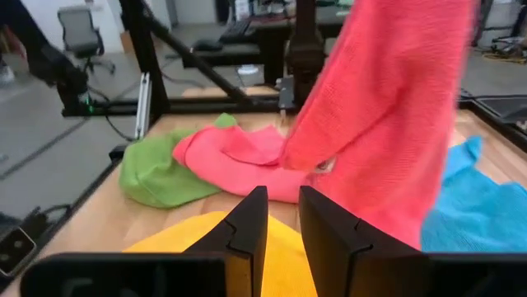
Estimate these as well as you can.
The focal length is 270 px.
1. For alignment with the pink towel at (231, 156), is a left correction of the hand required? Format: JSON
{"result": true}
2. What distance is the cloth at (158, 182) from the camera at, in inches? Format: JSON
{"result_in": 16.5}
3. do i go right to grab the cloth at (158, 182)? Format: JSON
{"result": false}
4. how far forward must the claw go to be level with the pink towel at (231, 156)
In inches, please. Format: JSON
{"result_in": 12.2}
